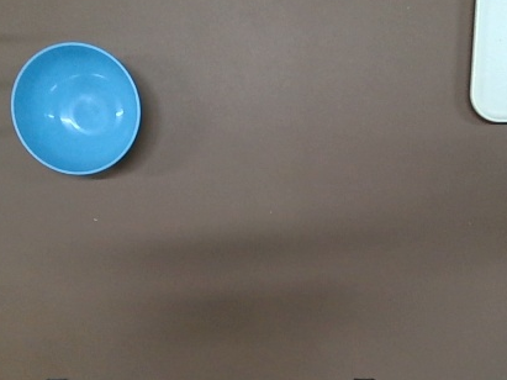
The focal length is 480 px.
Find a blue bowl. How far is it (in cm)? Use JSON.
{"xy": [77, 110], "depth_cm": 52.7}
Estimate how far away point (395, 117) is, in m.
0.536
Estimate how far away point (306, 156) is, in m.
0.543
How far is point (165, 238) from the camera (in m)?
0.557
